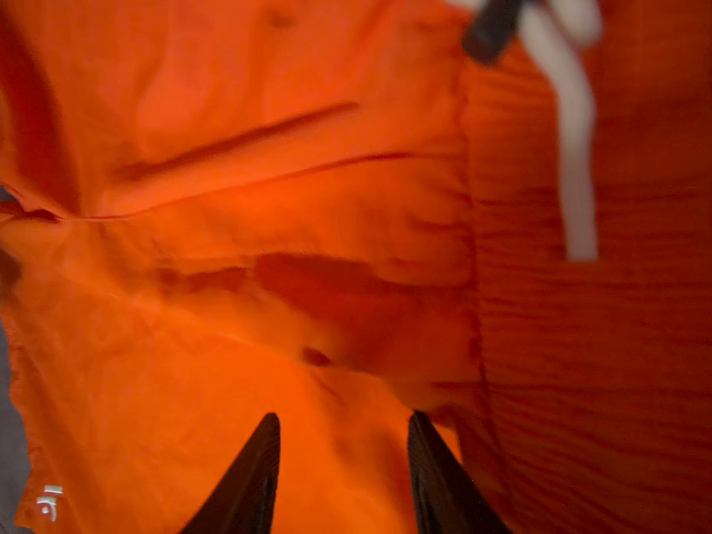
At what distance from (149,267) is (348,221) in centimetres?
9.9

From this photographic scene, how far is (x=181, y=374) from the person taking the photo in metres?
0.160

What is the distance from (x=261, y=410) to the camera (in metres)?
0.139

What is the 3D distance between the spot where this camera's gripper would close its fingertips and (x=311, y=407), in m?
0.031

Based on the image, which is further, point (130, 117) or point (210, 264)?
point (130, 117)

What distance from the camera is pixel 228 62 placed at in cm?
10.9

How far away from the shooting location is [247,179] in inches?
4.29

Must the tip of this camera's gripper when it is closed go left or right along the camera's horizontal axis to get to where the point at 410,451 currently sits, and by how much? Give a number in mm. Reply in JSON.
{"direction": "right", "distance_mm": 22}

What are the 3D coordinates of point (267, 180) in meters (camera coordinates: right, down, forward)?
(-0.033, -0.030, 0.108)

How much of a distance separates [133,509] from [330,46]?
11.25 inches

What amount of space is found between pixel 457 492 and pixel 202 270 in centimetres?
11.0

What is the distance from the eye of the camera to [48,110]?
16.8 cm

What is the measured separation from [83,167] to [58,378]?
0.583 feet

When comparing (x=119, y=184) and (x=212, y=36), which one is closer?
(x=212, y=36)

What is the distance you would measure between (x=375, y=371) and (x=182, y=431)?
0.138m

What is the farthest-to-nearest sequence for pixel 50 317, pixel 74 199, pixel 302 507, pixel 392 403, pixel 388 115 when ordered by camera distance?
pixel 50 317, pixel 74 199, pixel 302 507, pixel 392 403, pixel 388 115

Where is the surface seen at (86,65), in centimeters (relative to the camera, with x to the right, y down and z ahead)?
(-14.7, -10.3, 15.3)

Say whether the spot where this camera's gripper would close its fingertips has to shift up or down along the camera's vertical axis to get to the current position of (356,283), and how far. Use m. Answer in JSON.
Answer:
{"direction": "up", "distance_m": 0.043}

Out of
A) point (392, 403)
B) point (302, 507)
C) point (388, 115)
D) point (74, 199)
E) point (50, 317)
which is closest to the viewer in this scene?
point (388, 115)

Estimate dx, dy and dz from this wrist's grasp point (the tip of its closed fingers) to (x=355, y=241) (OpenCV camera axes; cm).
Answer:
(0.6, -5.6, 0.5)

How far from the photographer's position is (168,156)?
0.132 metres

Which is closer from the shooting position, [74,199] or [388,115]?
[388,115]

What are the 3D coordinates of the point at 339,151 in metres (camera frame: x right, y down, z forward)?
(-0.005, -0.034, 0.094)

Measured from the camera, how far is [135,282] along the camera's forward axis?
0.135 metres

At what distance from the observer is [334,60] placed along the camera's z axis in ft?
0.293

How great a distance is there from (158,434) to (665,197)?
9.29 inches

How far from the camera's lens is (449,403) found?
0.086 metres
